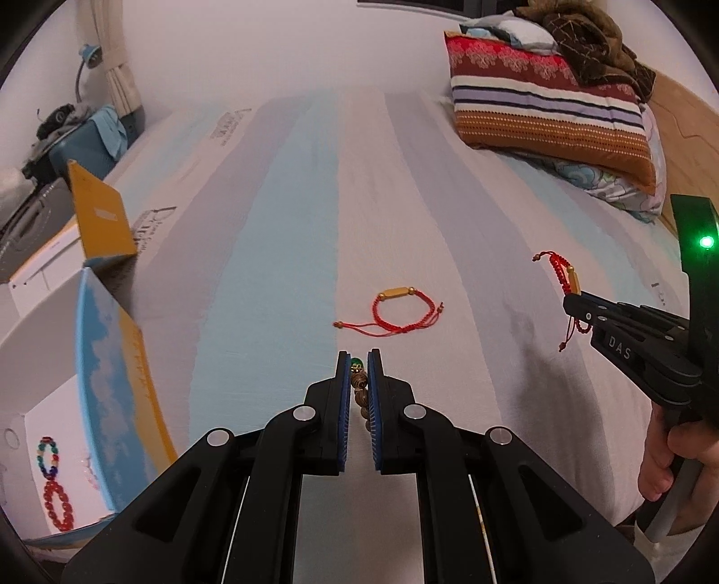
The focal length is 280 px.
point [251, 111] observed depth ... 29.8 in
point [465, 423] distance to camera ... 8.5 in
Distance (point [199, 258], point [511, 238]) ... 18.6 in
distance from camera to point [224, 466] ... 2.0 in
lens-to-point [199, 258] distance ... 13.6 in
nearer of point [511, 238] and point [441, 197] ... point [511, 238]
camera depth of point [201, 421] ... 8.3 in
